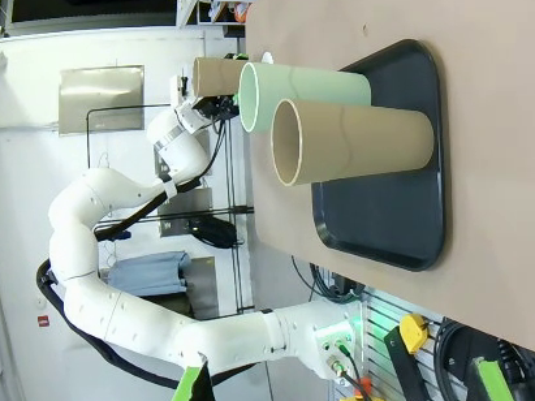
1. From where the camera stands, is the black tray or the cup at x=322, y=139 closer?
The cup.
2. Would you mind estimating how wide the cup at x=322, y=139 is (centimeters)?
7.0 centimeters.
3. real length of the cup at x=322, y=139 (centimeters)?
17.3 centimeters.
